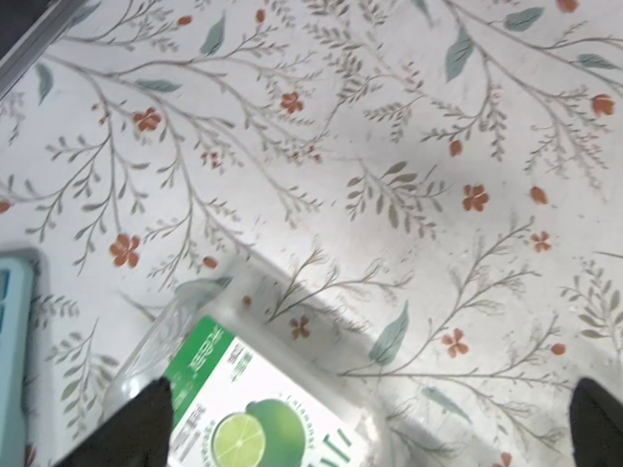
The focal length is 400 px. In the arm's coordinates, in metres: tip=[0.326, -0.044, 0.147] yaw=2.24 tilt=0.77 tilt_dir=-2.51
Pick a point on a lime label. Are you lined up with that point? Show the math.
Lime label: at (258, 441)
Going straight down, the gripper lands at: (357, 351)
Gap right in the image: about -0.044 m
Gap up in the image: about -0.030 m
Image right, in the arm's axes = (cos(yaw), sin(yaw)) = (cos(2.24), sin(2.24)) = (-0.620, 0.784)
Image up, in the arm's axes = (-sin(yaw), cos(yaw)) = (-0.784, -0.620)
Move = gap right * image right + gap up * image up = -0.044 * (-0.620, 0.784) + (-0.030) * (-0.784, -0.620) = (0.051, -0.016) m
Target = tip + move = (0.326, -0.044) + (0.051, -0.016) = (0.377, -0.060) m
Length of the move = sqrt(0.051^2 + (-0.016)^2) = 0.053 m
Lined up (within 0.02 m)? 0.053 >= 0.02, so no
